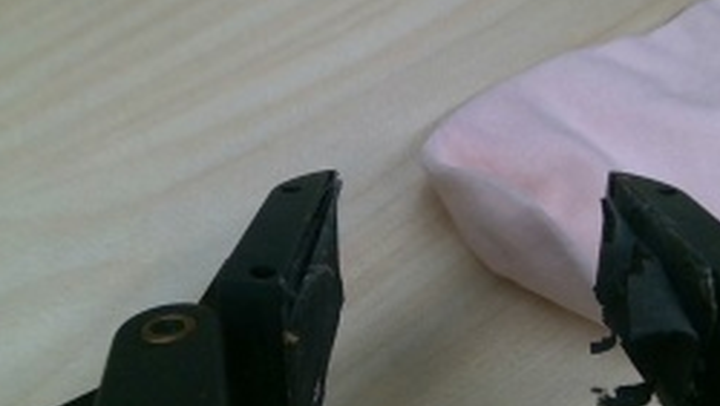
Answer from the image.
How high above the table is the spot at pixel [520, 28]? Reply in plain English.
The spot at pixel [520, 28] is 0 millimeters above the table.
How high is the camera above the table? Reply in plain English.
The lens's height over the table is 140 millimeters.
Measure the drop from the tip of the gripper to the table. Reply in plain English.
The fingertips are 32 millimeters off the table.
